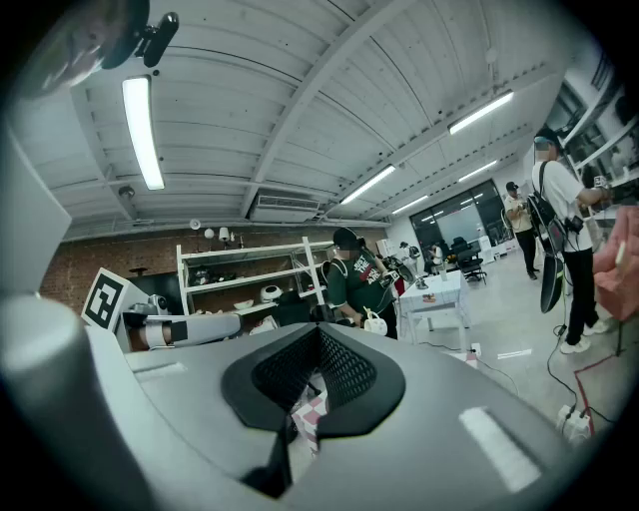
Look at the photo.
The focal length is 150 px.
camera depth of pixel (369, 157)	2.30 m
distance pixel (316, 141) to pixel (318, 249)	2.26 m
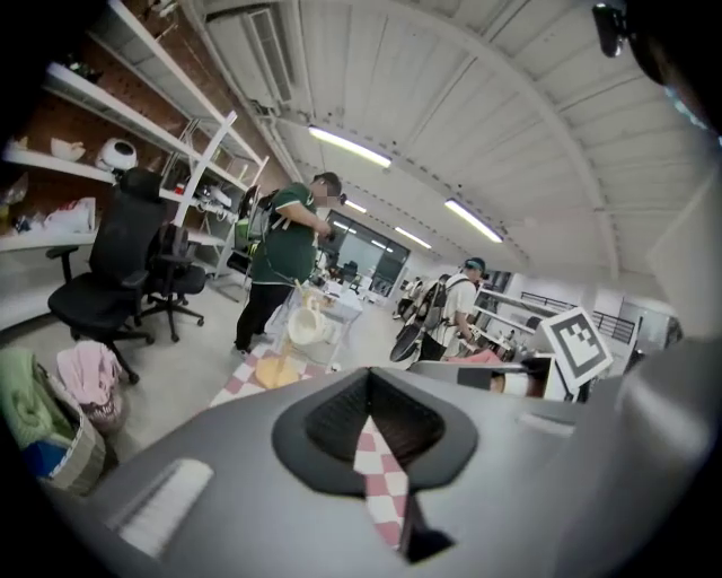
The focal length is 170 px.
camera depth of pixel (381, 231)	4.95 m
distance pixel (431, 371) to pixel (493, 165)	2.53 m
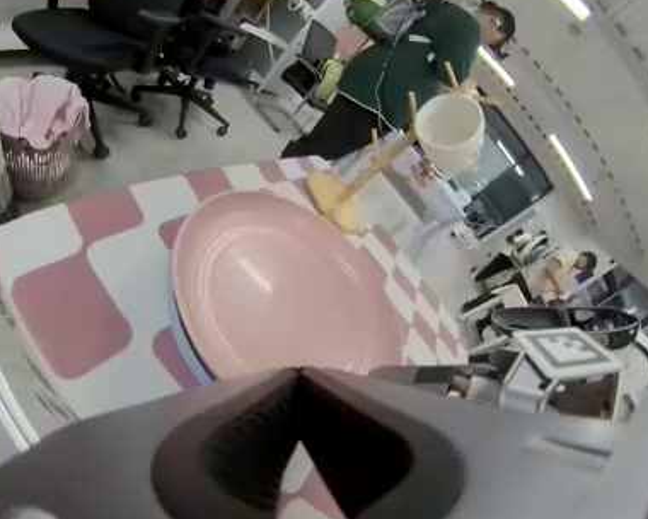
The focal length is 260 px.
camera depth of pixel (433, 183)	1.18 m
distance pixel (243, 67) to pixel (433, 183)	1.23 m
